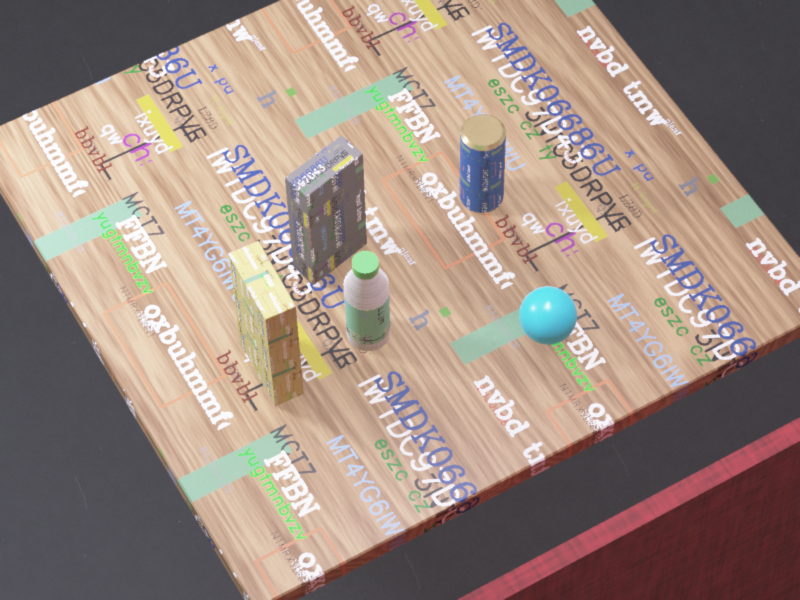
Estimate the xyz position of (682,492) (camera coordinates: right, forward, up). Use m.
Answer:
(0.251, 2.183, -0.171)

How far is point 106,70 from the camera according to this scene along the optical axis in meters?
3.967

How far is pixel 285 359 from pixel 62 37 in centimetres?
143.3

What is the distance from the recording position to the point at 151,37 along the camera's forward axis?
400.3 centimetres

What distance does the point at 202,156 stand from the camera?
9.819 ft

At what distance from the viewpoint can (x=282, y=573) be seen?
2.685 meters

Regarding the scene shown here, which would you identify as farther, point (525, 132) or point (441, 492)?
point (525, 132)

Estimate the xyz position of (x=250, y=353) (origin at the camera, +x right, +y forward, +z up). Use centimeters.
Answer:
(-17.1, 281.0, -6.1)

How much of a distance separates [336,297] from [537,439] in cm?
30.0

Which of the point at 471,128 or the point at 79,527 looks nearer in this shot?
the point at 471,128

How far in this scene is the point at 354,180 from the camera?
279.4cm

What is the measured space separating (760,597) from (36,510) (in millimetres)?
1379

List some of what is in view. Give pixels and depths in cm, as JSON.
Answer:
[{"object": "ball", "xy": [548, 315], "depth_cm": 278.8}, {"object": "bottle", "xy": [367, 303], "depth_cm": 275.3}]

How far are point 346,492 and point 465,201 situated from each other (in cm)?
40.8

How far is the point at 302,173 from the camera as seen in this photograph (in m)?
2.754

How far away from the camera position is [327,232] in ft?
9.275

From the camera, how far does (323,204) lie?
9.109ft

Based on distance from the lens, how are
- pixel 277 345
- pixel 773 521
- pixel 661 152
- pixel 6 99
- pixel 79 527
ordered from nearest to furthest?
pixel 773 521, pixel 277 345, pixel 661 152, pixel 79 527, pixel 6 99
